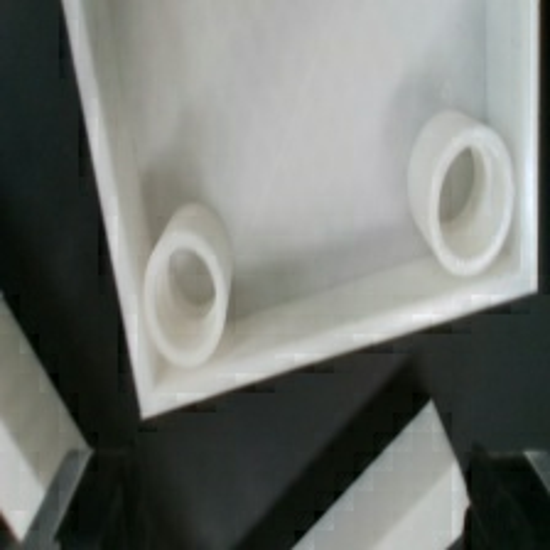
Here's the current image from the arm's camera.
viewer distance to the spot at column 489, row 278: 15.6 cm
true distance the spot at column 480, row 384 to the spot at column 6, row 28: 23.8 cm
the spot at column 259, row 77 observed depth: 16.8 cm
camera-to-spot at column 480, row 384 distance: 19.8 cm
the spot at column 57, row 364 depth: 19.2 cm
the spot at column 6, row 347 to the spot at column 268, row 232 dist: 12.4 cm
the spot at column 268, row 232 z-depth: 18.0 cm
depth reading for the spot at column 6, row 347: 17.8 cm
